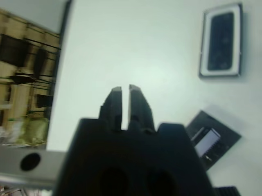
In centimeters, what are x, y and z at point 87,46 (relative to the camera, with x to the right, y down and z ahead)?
(-13.4, -18.9, 42.9)

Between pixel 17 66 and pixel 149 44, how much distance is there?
97.31 inches

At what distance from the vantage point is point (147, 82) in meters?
0.26

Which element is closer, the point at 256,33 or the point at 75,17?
the point at 256,33

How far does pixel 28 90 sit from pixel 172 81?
262.8 centimetres

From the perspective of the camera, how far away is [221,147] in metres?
0.15

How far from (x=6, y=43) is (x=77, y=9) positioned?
2.04 metres

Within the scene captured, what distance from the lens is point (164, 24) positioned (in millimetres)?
249

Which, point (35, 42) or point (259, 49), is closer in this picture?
point (259, 49)

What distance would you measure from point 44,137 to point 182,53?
235.8cm

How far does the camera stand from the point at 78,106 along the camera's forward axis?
1.380 ft

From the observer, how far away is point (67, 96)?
47.8 centimetres

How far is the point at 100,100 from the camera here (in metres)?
0.35

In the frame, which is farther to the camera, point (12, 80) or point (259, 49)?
point (12, 80)

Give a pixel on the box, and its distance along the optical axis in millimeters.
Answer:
(220, 40), 168 millimeters

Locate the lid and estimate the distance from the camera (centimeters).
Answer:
(210, 139), 15.8 centimeters

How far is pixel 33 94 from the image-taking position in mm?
2175

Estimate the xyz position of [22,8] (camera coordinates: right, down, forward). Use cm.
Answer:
(-160.3, -141.7, 180.7)

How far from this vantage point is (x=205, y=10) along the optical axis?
0.665 feet
